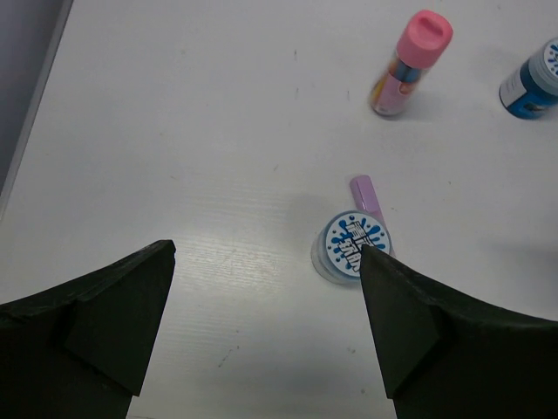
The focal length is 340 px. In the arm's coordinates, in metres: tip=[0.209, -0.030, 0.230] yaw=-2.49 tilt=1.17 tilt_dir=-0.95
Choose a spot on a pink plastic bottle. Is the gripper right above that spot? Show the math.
Pink plastic bottle: at (427, 35)
Where the gripper would land: (259, 287)
Error right in the picture ~ 0.144 m
Error up in the picture ~ 0.212 m
Picture right, in the arm's axes = (cos(yaw), sin(yaw)) = (cos(-2.49), sin(-2.49)) = (-0.795, -0.606)
Picture up, in the arm's axes = (-sin(yaw), cos(yaw)) = (0.606, -0.795)
Move = error right * picture right + error up * picture up = 0.144 * (-0.795, -0.606) + 0.212 * (0.606, -0.795) = (0.014, -0.256) m
Goal = tip + move = (0.209, -0.030) + (0.014, -0.256) = (0.223, -0.286) m
Distance to move = sqrt(0.014**2 + (-0.256)**2) = 0.256 m
Lined up (within 0.02 m)? 0.256 >= 0.02, so no
